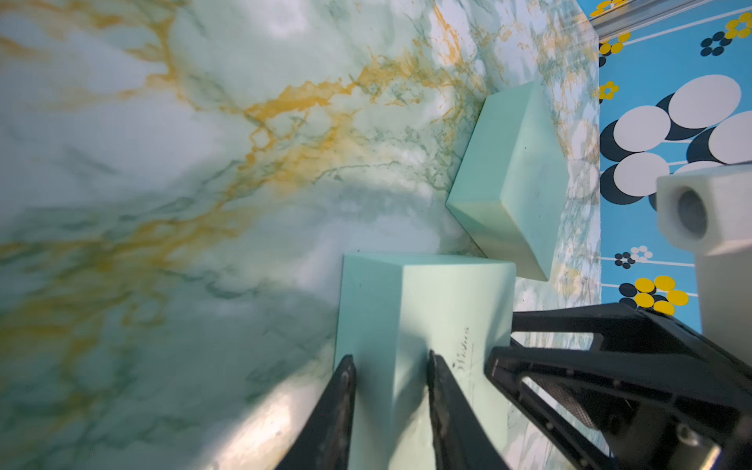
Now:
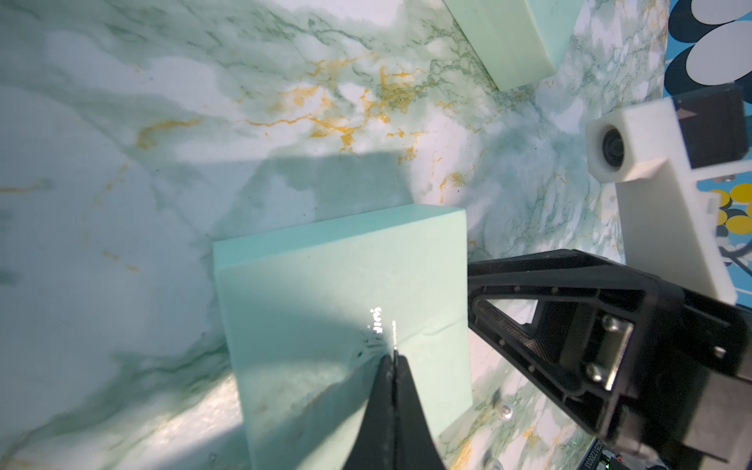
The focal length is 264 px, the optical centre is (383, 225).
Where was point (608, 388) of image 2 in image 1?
out of view
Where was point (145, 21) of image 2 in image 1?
[278, 373]
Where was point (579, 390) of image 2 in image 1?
moved
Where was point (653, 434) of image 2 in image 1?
out of view
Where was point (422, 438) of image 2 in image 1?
on the gripper
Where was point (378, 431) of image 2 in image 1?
on the gripper
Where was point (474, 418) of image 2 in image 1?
out of view
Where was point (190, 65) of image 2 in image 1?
[304, 389]
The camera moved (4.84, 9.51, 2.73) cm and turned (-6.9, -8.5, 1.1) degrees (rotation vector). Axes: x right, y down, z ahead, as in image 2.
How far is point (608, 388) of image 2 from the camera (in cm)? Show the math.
Same point in image 1: out of view, so can't triangulate
Depth by eye ≈ 10.6 cm
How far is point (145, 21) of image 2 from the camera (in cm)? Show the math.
Same point in image 1: (278, 373)
Lens distortion: small, but non-square pixels can throw off triangulation
Depth by eye ≈ 7.8 cm
